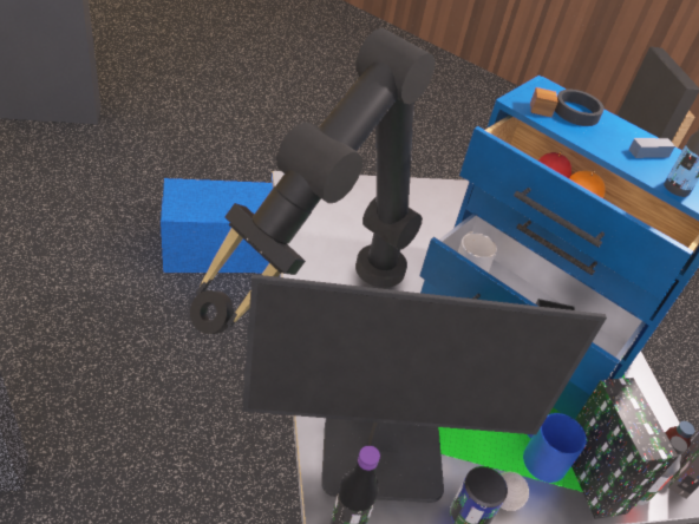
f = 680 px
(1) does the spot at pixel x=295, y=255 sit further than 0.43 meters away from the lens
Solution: yes
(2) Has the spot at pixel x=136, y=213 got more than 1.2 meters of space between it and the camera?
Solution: yes
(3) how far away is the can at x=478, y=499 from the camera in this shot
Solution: Somewhere near 1.10 meters.
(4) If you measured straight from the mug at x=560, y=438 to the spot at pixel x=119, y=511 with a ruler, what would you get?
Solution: approx 1.24 meters
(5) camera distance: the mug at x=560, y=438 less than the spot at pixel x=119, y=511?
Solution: yes
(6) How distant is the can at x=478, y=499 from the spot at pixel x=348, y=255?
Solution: Around 0.70 meters.
